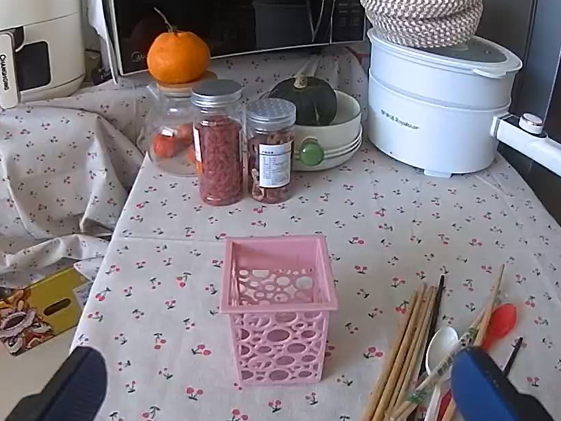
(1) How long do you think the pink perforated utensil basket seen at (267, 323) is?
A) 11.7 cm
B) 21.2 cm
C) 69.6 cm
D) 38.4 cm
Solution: A
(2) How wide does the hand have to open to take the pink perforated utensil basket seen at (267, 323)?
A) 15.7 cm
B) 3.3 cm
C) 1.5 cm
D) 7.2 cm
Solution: D
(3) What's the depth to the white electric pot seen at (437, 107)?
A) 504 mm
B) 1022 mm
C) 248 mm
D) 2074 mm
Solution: A
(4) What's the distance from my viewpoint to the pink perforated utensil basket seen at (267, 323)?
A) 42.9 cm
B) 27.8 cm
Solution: B
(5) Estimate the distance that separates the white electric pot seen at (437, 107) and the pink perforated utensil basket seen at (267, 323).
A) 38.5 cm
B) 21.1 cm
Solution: A
